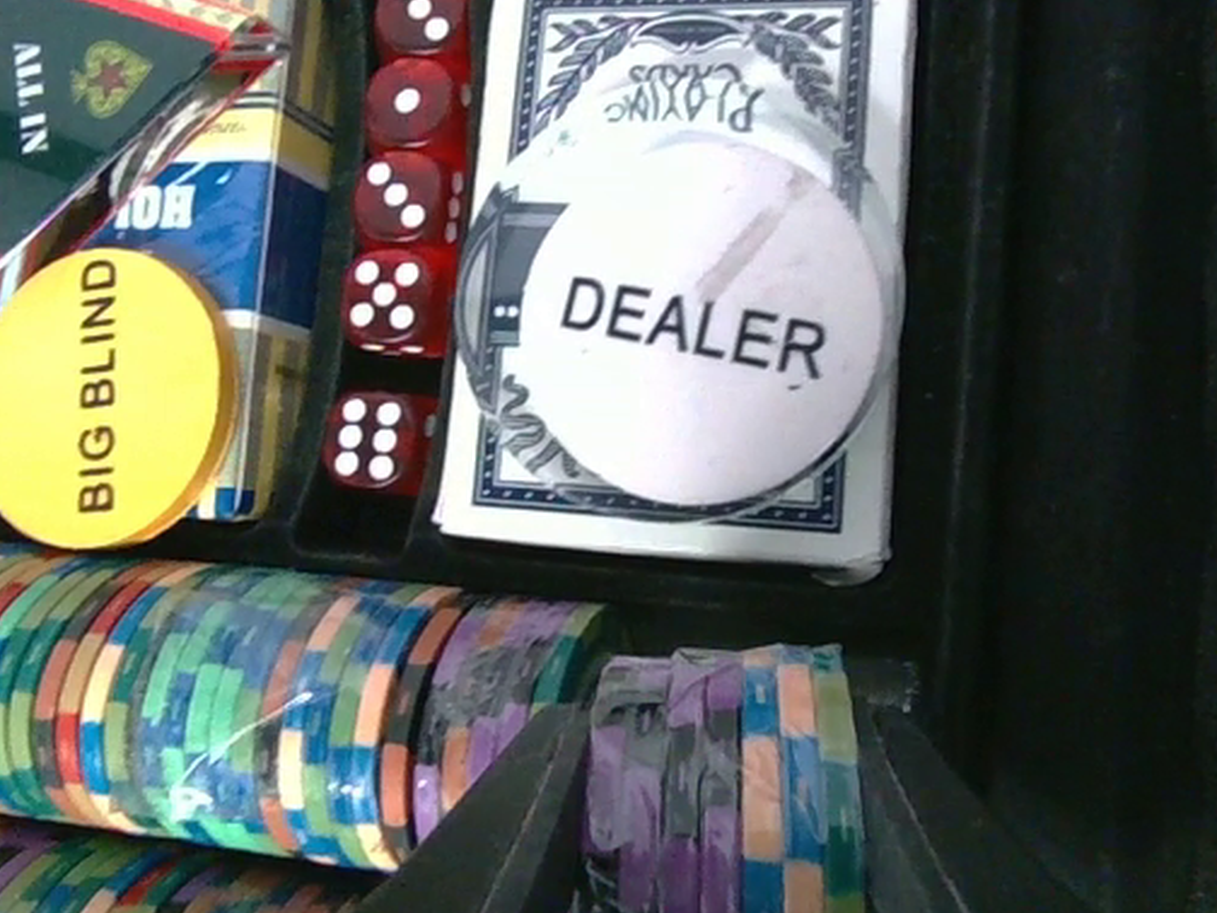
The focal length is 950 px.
At what distance from the camera does the yellow BIG BLIND button at x=105, y=373 appear? (Unit: m) Tell me briefly.
I'd estimate 0.145 meters.
At what distance from the camera does the white DEALER button at x=703, y=332 appear? (Unit: m) Tell me briefly.
I'd estimate 0.121 meters.
How broad is the white DEALER button at x=703, y=332? (Unit: m) Tell me briefly.
Around 0.048 meters across.
